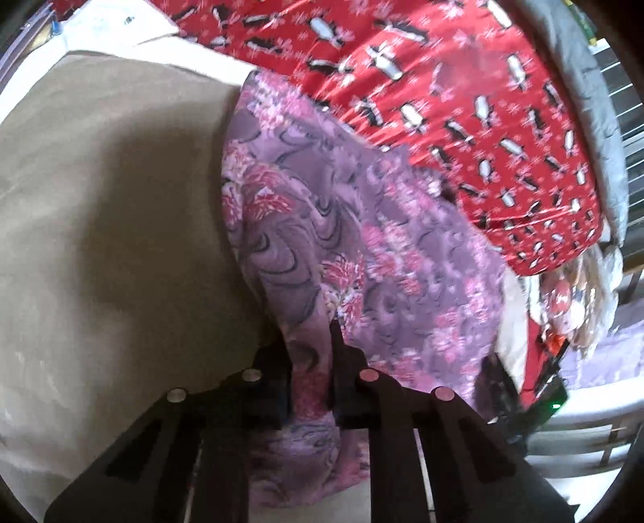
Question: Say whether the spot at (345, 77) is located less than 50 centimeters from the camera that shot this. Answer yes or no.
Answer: Yes.

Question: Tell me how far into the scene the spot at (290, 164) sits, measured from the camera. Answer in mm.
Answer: 138 millimeters.

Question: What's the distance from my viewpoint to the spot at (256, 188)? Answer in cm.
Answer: 11.5 centimeters.

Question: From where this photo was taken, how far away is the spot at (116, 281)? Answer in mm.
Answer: 102 millimeters.

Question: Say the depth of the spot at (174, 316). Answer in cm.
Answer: 11.5 centimeters.

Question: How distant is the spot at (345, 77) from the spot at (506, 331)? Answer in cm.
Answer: 47.8 centimeters.

